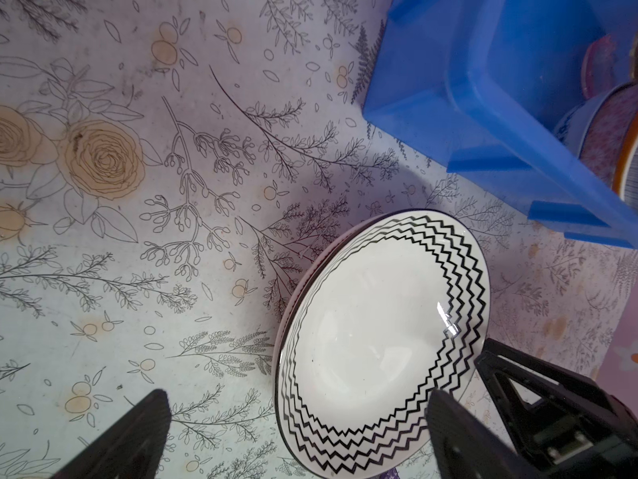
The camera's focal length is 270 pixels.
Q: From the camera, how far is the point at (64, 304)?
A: 14.2 centimetres
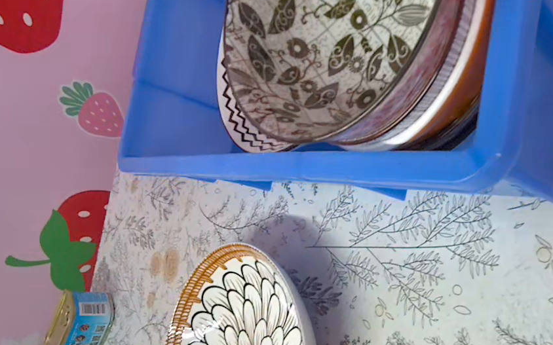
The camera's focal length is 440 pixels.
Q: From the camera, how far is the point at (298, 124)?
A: 19.5 centimetres
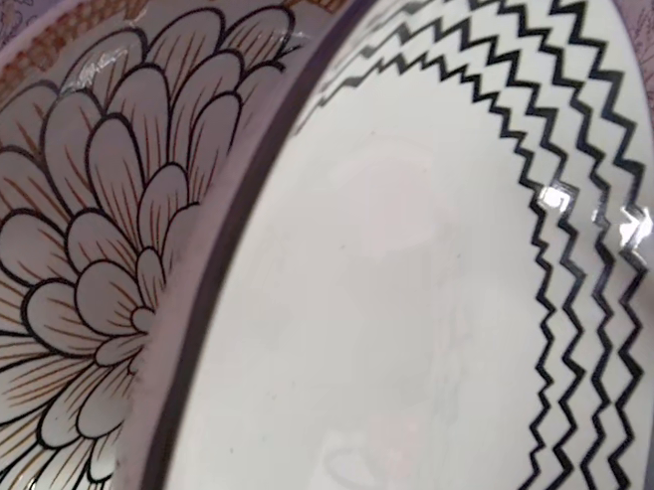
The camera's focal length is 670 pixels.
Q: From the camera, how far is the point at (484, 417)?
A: 23.1 centimetres
